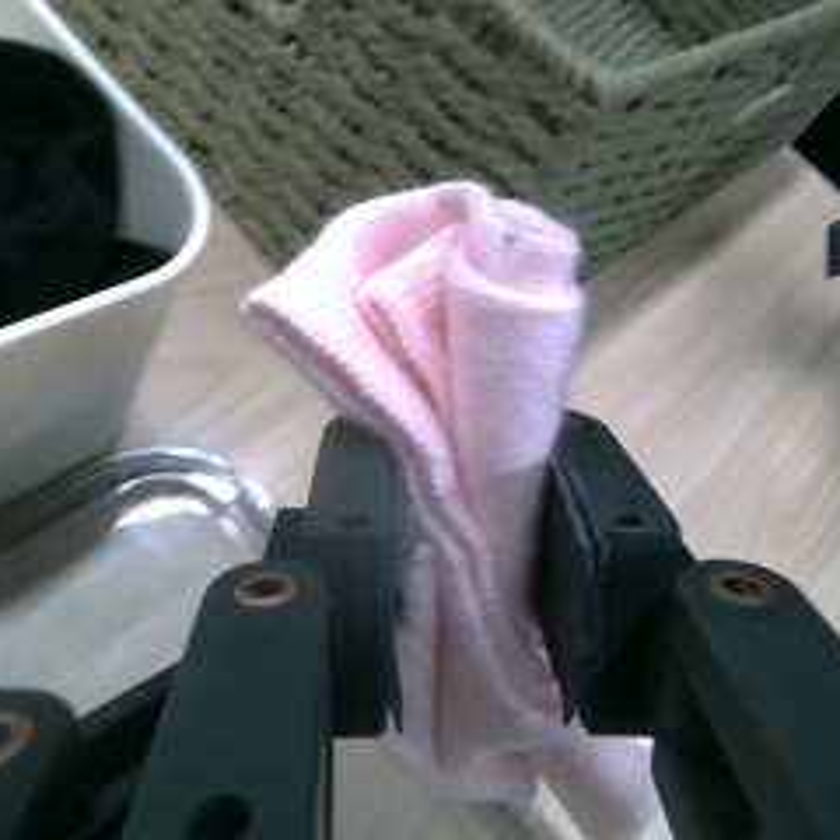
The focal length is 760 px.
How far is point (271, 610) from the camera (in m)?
0.066
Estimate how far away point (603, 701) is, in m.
0.078
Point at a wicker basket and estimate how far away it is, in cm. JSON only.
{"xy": [603, 103], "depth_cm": 15.9}
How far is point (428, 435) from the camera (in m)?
0.088
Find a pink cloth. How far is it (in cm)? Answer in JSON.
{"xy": [421, 313], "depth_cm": 8.5}
